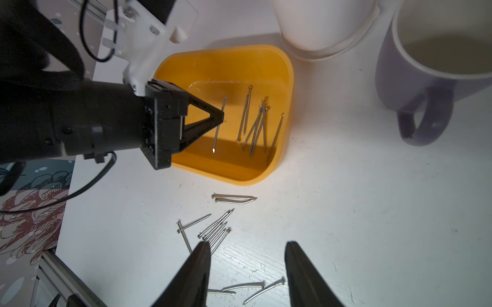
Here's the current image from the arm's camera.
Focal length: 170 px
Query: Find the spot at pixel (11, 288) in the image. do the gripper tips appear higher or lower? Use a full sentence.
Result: In the image, the gripper tips appear higher than the spot at pixel (11, 288).
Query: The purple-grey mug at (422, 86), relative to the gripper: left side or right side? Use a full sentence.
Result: The purple-grey mug at (422, 86) is positioned to the gripper's right.
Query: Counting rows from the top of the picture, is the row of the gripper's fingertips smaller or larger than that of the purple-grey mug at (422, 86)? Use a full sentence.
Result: The row number is larger for the gripper's fingertips.
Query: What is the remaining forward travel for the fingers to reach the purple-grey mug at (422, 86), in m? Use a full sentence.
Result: Looking down the gripper's axis, the fingertips are behind the purple-grey mug at (422, 86) by 0.069 m.
